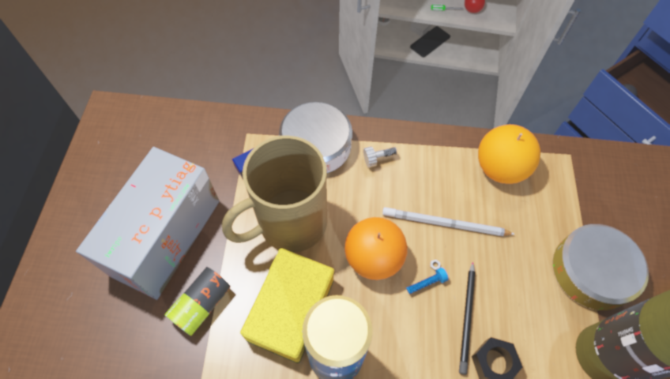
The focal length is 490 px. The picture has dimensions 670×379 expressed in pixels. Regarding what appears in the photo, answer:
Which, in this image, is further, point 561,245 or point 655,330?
point 561,245

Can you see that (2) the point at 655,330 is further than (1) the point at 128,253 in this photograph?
No

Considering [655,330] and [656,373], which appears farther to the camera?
[656,373]

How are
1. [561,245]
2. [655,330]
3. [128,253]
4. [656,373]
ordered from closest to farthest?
[655,330] → [656,373] → [128,253] → [561,245]

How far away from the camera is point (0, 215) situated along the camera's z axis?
58.6 cm

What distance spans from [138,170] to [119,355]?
0.607 ft

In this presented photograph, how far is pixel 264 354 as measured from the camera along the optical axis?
0.488m

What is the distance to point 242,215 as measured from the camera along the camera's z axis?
1.828 feet

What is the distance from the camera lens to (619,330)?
418 mm

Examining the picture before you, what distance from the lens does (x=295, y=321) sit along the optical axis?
18.39 inches

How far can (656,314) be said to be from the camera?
0.371m

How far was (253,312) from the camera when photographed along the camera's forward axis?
0.471 m

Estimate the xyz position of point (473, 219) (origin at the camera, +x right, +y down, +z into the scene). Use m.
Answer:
(0.156, 0.034, 0.556)

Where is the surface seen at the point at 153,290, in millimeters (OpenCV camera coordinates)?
(-183, 102, 497)

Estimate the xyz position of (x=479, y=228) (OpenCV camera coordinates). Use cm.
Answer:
(15.9, 4.3, 54.2)

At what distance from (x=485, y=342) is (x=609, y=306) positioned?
13.2cm

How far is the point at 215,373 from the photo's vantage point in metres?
0.480

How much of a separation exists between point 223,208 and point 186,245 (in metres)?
0.061

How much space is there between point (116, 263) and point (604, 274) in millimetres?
471

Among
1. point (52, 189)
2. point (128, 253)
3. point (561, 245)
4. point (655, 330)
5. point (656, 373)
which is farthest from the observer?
point (52, 189)

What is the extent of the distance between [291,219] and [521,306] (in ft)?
0.844

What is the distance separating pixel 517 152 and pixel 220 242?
33.7 centimetres

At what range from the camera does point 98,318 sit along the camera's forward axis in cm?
50.4
